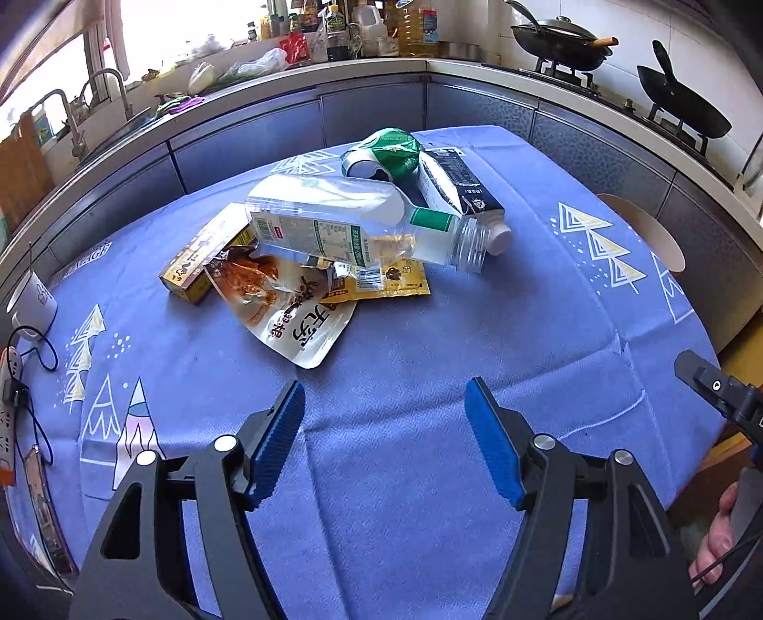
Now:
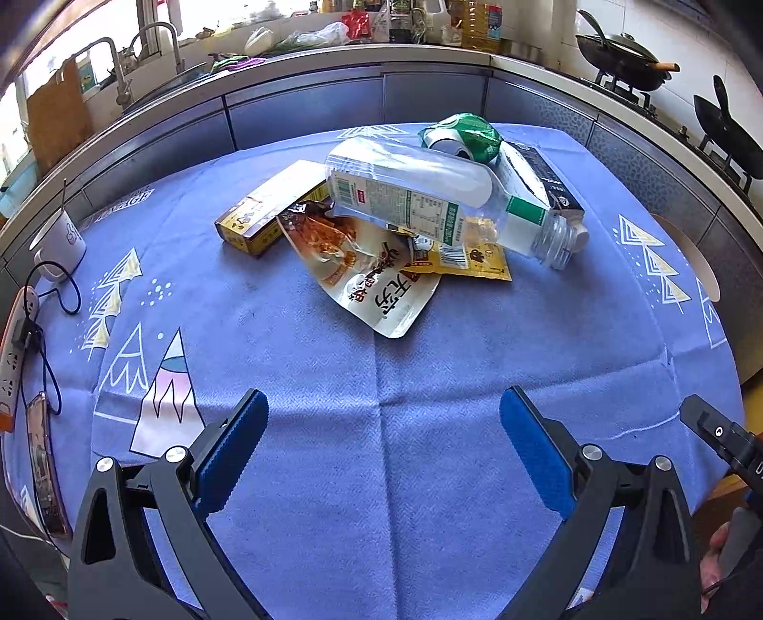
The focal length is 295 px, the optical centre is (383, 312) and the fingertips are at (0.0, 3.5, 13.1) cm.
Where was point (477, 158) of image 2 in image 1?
[394, 173]
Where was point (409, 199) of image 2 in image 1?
[317, 229]
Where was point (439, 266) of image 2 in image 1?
[355, 292]
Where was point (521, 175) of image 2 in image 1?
[438, 183]
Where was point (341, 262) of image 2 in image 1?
[263, 301]
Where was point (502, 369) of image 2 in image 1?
[422, 386]
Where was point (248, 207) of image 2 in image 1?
[185, 258]
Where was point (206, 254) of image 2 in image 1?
[155, 306]
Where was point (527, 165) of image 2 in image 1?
[443, 172]
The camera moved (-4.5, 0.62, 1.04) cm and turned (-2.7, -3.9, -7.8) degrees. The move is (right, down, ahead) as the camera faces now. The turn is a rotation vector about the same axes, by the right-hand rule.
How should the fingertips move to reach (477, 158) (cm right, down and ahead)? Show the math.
Match in image 1: (394, 173)
Lens distortion: too large to triangulate
Depth by eye ≈ 26.6 cm
Right of the camera ≈ 9.8 cm
Down from the camera ≈ -16.1 cm
From the fingertips = (right, down, depth) - fingertips = (9.8, -16.1, 26.6) - (0.0, 3.5, 13.1) = (9.8, -19.6, 13.5) cm
Would the fingertips close on that exact spot? no
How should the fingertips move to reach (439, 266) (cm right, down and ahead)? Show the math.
Match in image 1: (355, 292)
Lens distortion: small
Corrected for the turn = (355, 292) rotated by (2.7, 3.9, 7.8) degrees = (379, 276)
Shift in x = 379 - 439 = -60 px
Pixels from centre = 379 - 383 = -4 px
Depth = (focal length * move right - pixels from centre * move ahead) / shift = (295 * (-4.5) - (-4) * 1.04) / (-60) = (-1327.5 - (-4.16)) / (-60) = -1323.34 / (-60) = 22.1 cm
Right of the camera ≈ 4.4 cm
Down from the camera ≈ -3.5 cm
From the fingertips = (right, down, depth) - fingertips = (4.4, -3.5, 22.1) - (0.0, 3.5, 13.1) = (4.4, -7.0, 9.0) cm
Would the fingertips close on that exact spot? no
